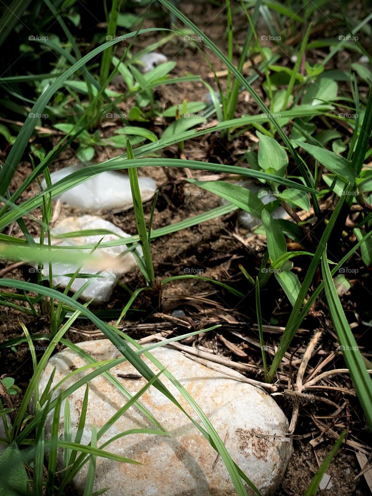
Prompt: Whats the length of the wood chip @ x=232, y=347
Roughly is fine.
Response: 23 mm

Prompt: Can you estimate how long the small white pebble @ x=152, y=60 is? Roughly is fine.
Response: 23 mm

Prompt: The large white rock @ x=102, y=190 — real length?
(1) 81 mm
(2) 40 mm
Response: (1) 81 mm

Prompt: which is nearer, the small white pebble @ x=152, y=60 or the wood chip @ x=232, y=347
(1) the small white pebble
(2) the wood chip
Response: (2) the wood chip

